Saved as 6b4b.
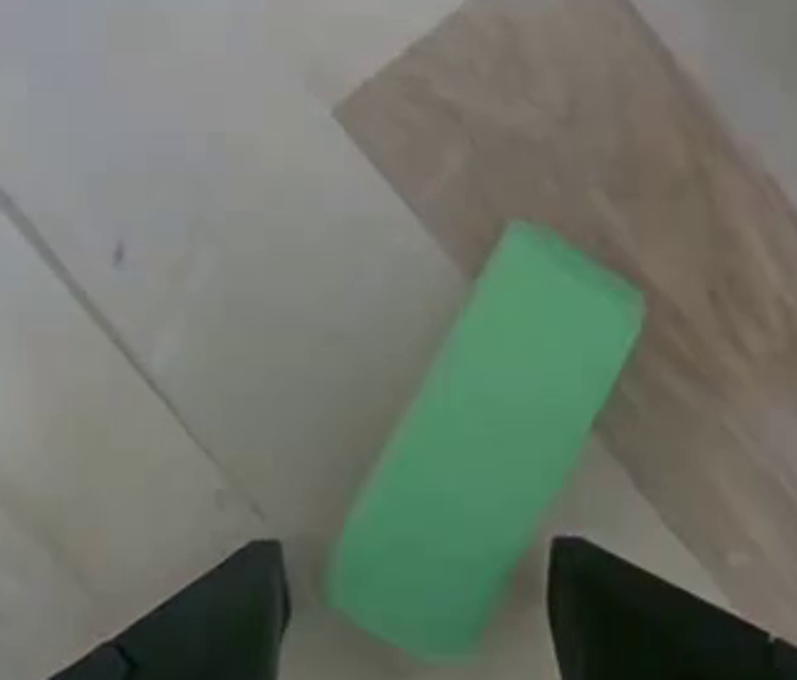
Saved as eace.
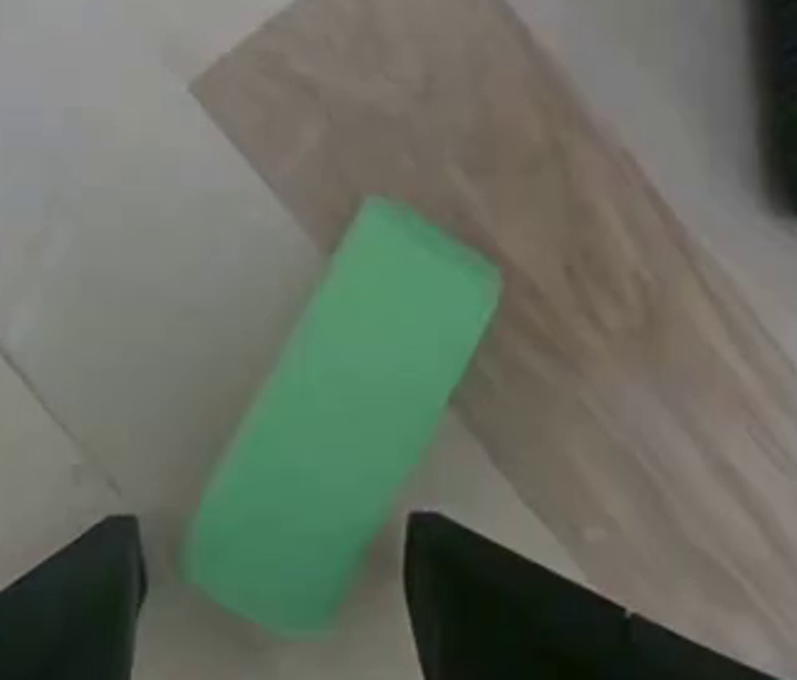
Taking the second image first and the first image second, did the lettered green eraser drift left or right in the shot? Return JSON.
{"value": "right"}
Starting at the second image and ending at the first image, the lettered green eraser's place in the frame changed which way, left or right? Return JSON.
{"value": "right"}
